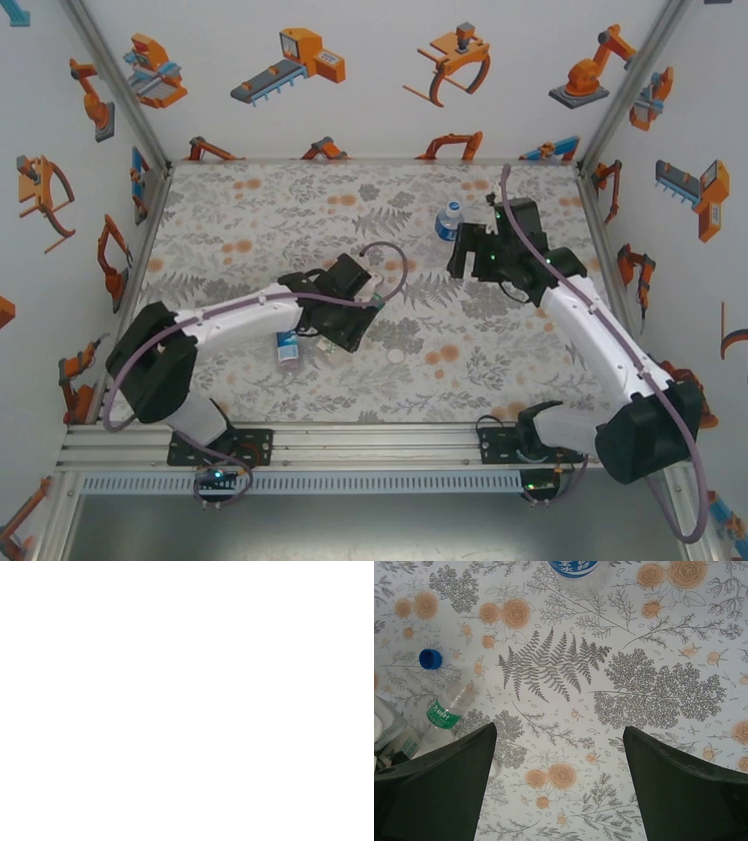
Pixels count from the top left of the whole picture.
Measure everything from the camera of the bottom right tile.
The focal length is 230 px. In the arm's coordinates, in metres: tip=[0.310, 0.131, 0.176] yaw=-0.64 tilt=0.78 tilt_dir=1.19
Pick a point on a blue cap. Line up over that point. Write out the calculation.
Blue cap: pixel (430, 658)
Going straight down, the gripper lands at: (591, 700)
Offset right in the picture ≈ -0.246 m
Offset up in the picture ≈ 0.057 m
Picture right, in the arm's axes = (cos(yaw), sin(yaw)) = (cos(-0.64), sin(-0.64)) = (0.802, -0.597)
Picture up, in the arm's axes = (-sin(yaw), cos(yaw)) = (0.597, 0.802)
Move = offset right × picture right + offset up × picture up = -0.246 × (0.802, -0.597) + 0.057 × (0.597, 0.802) = (-0.163, 0.193) m
New position = tip + move = (0.310, 0.131) + (-0.163, 0.193) = (0.147, 0.324) m
Distance to move = √((-0.163)² + 0.193²) = 0.253 m
Lined up to begin with (within 0.02 m)? 0.253 ≥ 0.02, so no
